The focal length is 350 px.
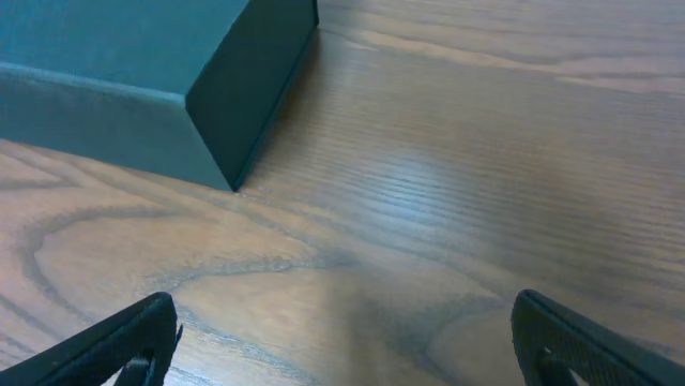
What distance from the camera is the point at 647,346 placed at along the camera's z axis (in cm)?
16.7

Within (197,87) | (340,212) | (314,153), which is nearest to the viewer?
(197,87)

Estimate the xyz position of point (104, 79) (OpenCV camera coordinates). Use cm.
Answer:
(-11.1, -5.2, 16.2)

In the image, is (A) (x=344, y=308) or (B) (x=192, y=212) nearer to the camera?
(A) (x=344, y=308)

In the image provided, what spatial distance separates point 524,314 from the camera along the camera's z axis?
0.088 meters

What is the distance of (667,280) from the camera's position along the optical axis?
18.2 centimetres

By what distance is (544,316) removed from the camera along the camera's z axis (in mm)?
79

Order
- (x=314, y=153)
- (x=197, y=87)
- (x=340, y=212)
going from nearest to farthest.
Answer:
(x=197, y=87), (x=340, y=212), (x=314, y=153)

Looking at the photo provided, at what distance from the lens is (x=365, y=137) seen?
240 millimetres

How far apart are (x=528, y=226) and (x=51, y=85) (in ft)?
0.872

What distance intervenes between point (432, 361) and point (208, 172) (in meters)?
0.160

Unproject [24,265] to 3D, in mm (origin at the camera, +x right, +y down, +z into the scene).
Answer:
(-186, 44, 204)

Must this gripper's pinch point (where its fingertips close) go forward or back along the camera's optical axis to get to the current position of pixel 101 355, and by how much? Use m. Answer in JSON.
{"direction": "back", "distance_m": 0.025}

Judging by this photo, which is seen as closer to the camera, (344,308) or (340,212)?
(344,308)

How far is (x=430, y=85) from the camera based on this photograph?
264mm

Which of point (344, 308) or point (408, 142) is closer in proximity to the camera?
point (344, 308)

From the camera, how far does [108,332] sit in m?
0.072

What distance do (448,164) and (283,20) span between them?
14.7 cm

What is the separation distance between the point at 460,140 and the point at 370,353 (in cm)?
14.7

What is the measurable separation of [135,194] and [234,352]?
12.4 centimetres

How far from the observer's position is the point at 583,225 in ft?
0.657

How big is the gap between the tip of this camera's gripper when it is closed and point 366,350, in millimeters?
90

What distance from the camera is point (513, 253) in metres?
0.194

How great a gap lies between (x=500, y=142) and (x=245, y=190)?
0.565 feet

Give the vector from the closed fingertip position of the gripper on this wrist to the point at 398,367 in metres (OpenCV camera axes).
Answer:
(0.029, 0.050, 0.073)

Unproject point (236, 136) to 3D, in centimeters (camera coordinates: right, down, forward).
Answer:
(-6.2, -3.3, 20.9)

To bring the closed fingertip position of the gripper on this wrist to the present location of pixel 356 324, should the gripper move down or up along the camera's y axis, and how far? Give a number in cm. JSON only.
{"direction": "down", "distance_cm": 3.4}
